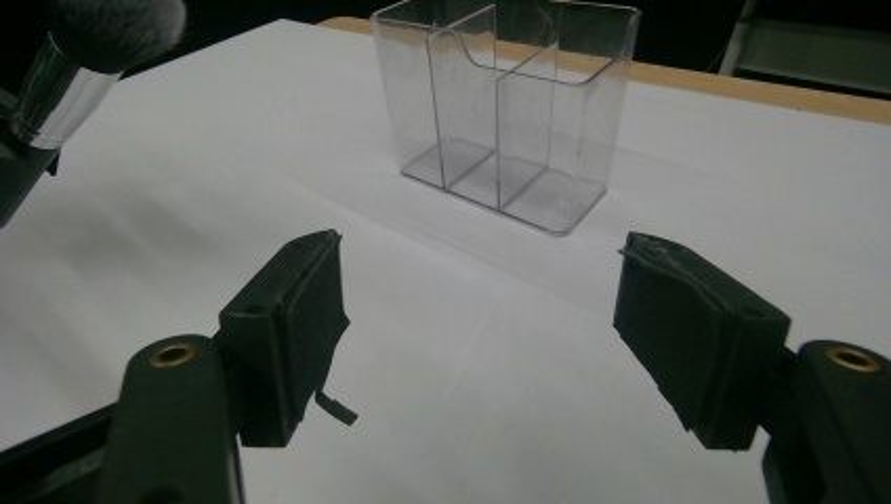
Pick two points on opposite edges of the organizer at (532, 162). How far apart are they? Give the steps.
Physical span: about 13.1 cm
Edge pixels: (390, 111), (619, 120)
Span in pixels = sqrt((619 - 390)^2 + (120 - 111)^2) = 229 px
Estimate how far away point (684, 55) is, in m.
1.754
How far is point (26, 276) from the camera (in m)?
0.266
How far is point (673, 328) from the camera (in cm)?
8.0
